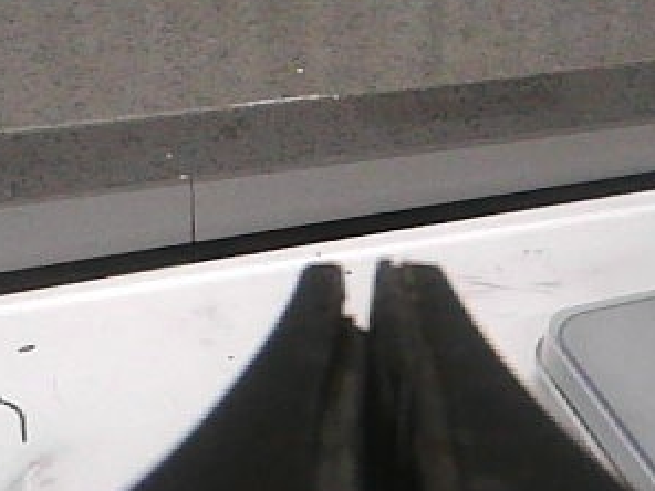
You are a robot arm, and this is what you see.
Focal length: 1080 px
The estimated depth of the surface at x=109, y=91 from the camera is 56.4 cm.
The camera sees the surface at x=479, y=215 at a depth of 65.6 cm.
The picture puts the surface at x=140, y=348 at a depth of 55.0 cm.
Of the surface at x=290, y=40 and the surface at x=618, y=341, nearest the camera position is the surface at x=618, y=341.
